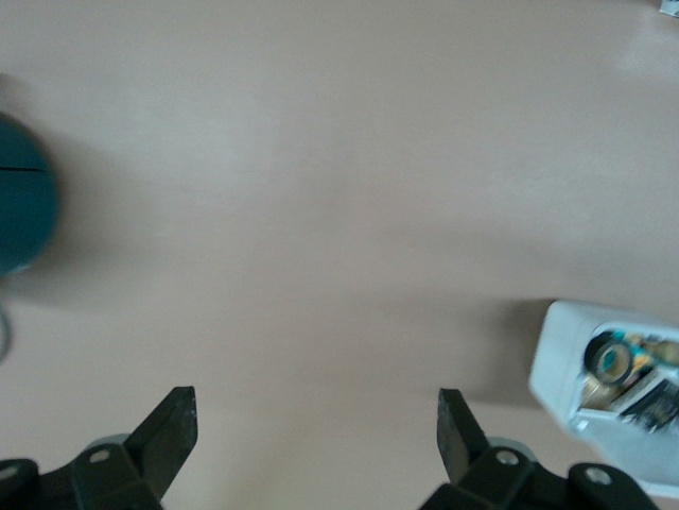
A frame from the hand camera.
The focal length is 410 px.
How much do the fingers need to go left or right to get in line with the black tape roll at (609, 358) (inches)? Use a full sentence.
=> Lining my fingers up with the black tape roll at (609, 358) takes a sideways move of 12.4 inches right.
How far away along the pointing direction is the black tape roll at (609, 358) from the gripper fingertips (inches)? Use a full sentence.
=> The remaining forward travel before the fingers are even with the black tape roll at (609, 358) is 11.7 inches.
